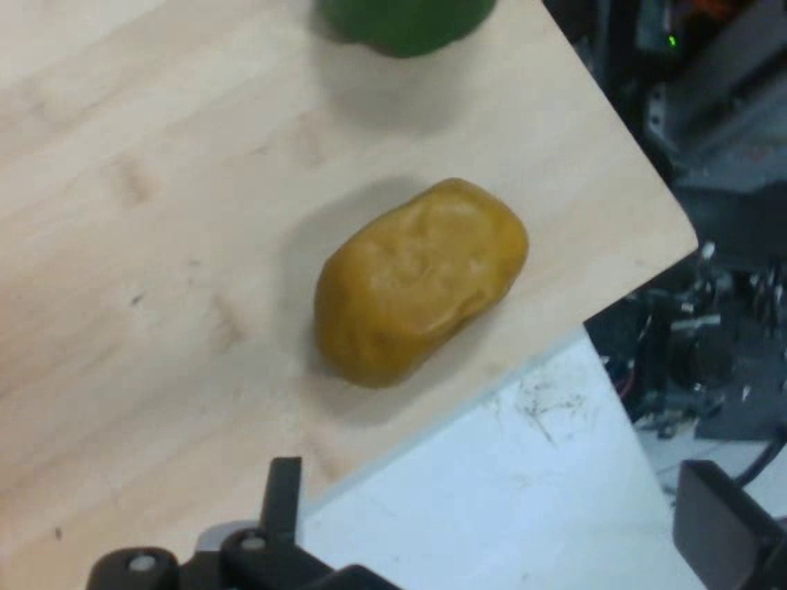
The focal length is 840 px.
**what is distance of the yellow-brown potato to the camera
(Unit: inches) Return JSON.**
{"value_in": 12.1}

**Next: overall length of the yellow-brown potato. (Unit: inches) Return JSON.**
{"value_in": 3.6}

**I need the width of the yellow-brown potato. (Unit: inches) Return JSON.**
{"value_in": 2.1}

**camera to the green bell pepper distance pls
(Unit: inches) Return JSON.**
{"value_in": 13.1}

